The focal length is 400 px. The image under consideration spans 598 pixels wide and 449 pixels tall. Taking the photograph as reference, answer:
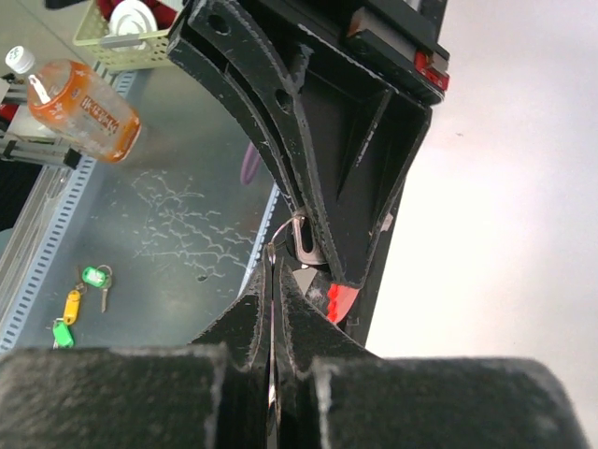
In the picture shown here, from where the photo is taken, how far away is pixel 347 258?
0.538 feet

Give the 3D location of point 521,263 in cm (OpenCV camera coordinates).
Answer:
(22.8, 4.0, 42.4)

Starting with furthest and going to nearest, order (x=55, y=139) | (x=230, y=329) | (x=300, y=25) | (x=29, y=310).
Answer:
(x=55, y=139)
(x=29, y=310)
(x=300, y=25)
(x=230, y=329)

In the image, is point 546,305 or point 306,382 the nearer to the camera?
point 306,382

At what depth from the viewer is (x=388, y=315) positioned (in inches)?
17.51

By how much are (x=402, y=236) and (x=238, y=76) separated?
35.7 cm

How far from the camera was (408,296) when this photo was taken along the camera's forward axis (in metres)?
0.445

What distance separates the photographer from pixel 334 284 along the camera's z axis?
0.570 ft

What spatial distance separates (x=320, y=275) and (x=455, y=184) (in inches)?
13.91

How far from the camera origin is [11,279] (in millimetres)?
622

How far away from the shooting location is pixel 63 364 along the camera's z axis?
0.032 m

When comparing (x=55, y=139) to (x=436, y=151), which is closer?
(x=436, y=151)

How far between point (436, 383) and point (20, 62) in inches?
23.97

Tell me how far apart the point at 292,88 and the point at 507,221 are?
38.1 cm

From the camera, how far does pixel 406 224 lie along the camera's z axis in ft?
1.553

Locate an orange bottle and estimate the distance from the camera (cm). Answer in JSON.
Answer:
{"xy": [85, 108], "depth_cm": 53.9}

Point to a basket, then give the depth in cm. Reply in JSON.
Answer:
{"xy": [122, 42], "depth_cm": 61.7}

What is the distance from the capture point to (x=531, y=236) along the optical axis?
430 mm

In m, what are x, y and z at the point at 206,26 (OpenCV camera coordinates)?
(-0.030, -0.065, 0.130)
